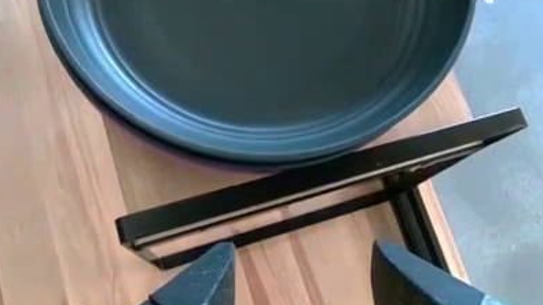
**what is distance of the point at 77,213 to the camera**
0.346 metres.

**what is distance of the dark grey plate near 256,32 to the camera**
0.215 metres.

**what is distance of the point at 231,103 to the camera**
0.197 metres.

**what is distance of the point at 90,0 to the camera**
0.201 metres.

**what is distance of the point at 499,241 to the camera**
1.312 metres.

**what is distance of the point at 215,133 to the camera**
0.183 metres.

